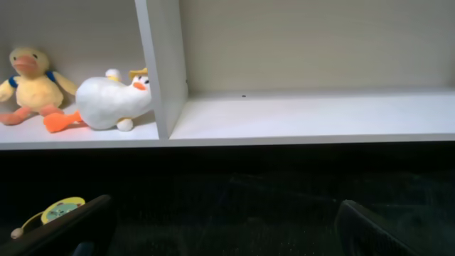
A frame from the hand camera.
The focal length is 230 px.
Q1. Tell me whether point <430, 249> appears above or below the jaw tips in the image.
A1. below

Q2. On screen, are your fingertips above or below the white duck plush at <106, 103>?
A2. below

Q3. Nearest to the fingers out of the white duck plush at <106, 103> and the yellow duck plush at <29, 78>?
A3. white duck plush

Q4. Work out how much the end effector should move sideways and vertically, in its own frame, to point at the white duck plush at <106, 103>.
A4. 0.175 m to the left, then 0.049 m down

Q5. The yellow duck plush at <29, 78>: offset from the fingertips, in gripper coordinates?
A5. 0.331 m to the left, then 0.032 m down, then 0.297 m forward

